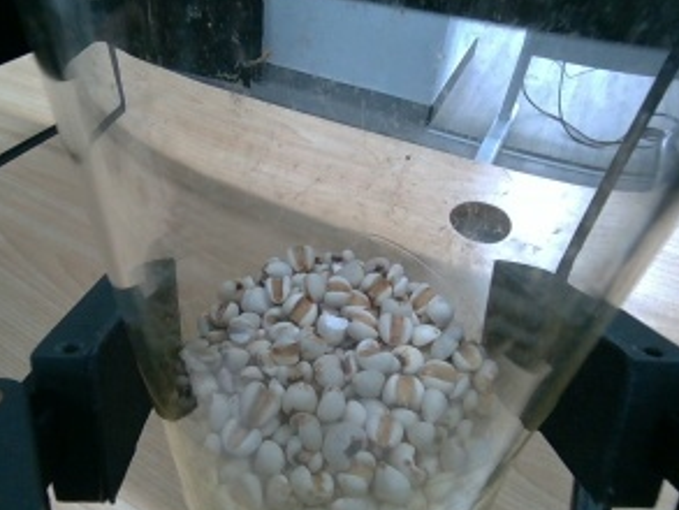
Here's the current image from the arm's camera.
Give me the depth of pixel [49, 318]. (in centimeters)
28.4 cm

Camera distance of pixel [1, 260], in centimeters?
31.4 cm

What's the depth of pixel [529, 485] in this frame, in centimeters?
24.4 cm

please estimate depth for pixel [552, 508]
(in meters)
0.237 m

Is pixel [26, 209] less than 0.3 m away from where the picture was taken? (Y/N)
N

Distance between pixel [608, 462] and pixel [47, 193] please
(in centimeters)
40.4 cm

